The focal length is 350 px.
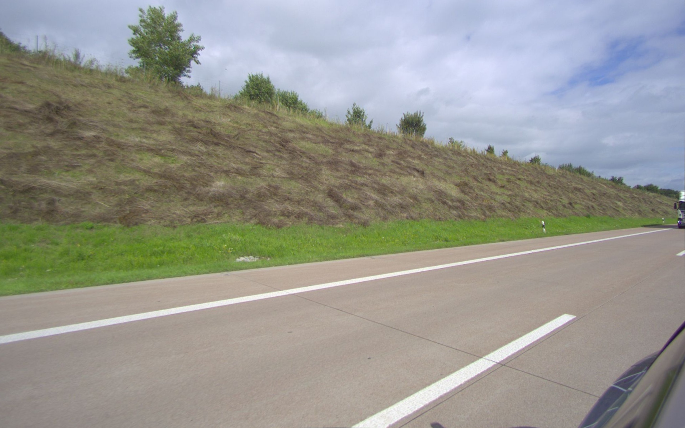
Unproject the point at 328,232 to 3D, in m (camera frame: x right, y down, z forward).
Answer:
(-0.43, 1.00, 16.44)

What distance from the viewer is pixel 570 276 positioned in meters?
8.14

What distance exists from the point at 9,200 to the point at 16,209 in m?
0.57

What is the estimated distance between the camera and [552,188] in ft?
158

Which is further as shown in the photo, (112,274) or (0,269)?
(0,269)

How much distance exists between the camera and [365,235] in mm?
17502

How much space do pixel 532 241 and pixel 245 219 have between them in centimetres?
1425

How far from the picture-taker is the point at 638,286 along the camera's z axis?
7.18 meters

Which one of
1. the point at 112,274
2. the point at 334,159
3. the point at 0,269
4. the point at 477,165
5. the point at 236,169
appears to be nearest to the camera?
the point at 112,274

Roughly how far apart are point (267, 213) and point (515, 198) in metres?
29.7

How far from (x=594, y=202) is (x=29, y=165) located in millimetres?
67262

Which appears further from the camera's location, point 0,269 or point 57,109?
point 57,109

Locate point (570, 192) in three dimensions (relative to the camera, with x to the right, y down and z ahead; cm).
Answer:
(3391, -240, 5161)

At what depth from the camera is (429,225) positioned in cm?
2106

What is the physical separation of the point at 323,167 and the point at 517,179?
108 ft

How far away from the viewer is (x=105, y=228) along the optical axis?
11265 mm

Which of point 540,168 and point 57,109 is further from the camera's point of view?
point 540,168

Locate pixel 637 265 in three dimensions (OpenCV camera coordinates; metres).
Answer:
(8.44, 1.51, 9.98)

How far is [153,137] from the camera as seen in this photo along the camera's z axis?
17369mm

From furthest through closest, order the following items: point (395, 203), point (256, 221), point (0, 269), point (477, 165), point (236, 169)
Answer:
1. point (477, 165)
2. point (395, 203)
3. point (236, 169)
4. point (256, 221)
5. point (0, 269)

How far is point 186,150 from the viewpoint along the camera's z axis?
17.8m

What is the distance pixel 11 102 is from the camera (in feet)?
49.7

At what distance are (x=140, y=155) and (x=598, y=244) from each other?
20973mm
